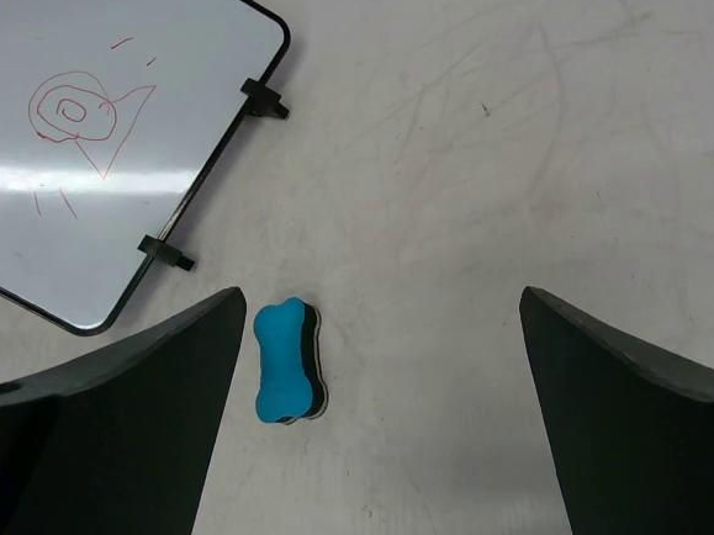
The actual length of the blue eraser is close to 7 cm.
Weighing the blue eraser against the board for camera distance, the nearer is the blue eraser.
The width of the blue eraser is 4 cm.
